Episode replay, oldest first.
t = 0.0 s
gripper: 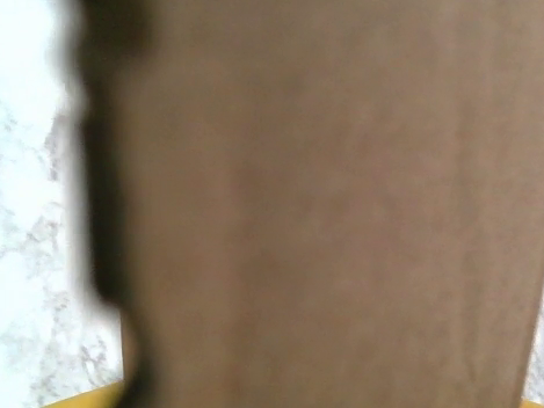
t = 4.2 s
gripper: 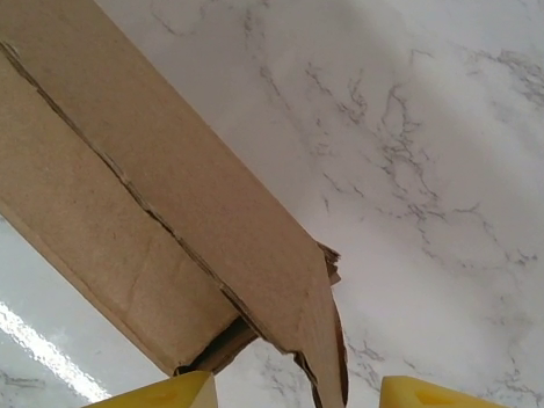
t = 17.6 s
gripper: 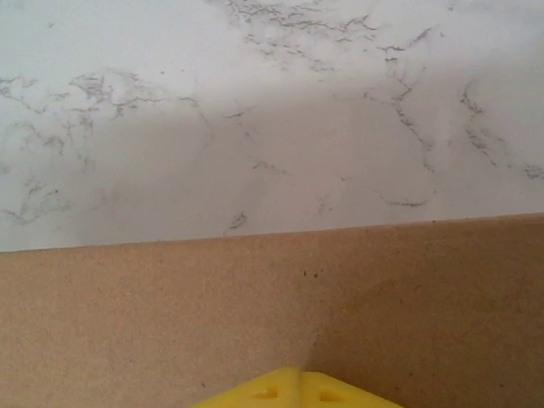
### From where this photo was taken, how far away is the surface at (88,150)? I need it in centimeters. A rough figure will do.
Approximately 36cm.

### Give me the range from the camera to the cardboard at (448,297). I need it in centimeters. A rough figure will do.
Approximately 10cm.

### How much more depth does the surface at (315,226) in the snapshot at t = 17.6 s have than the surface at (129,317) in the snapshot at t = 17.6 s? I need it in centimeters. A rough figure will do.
Approximately 14cm.

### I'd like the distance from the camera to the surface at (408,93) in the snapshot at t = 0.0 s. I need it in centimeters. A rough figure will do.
Approximately 5cm.

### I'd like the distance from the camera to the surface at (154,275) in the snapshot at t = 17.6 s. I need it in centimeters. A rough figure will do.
Approximately 12cm.

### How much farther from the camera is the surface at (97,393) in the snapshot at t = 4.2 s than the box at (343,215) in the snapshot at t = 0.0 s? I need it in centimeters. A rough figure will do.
21cm.

